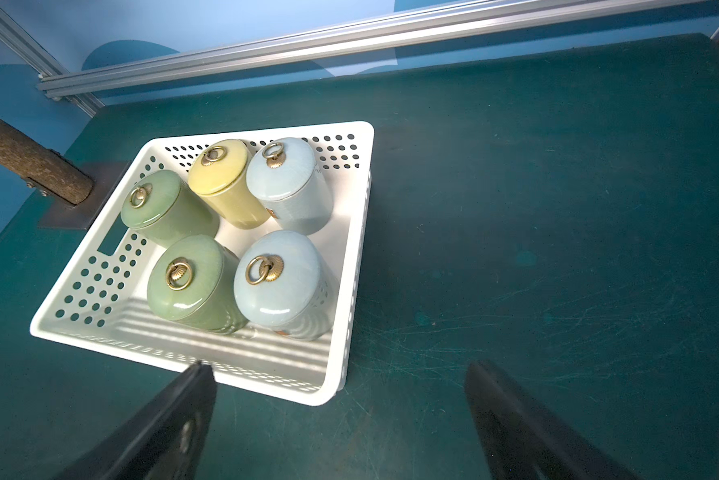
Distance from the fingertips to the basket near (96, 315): 37.9 centimeters.
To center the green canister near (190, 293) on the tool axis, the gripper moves 13.6 centimeters to the left and 7.5 centimeters down.
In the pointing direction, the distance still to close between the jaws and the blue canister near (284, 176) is 21.6 centimeters.
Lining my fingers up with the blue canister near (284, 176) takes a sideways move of 5.5 centimeters to the left.
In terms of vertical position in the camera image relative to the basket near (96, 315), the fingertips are further down.
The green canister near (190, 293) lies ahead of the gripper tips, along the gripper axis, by 13.7 centimeters.
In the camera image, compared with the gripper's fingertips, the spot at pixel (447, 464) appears lower.
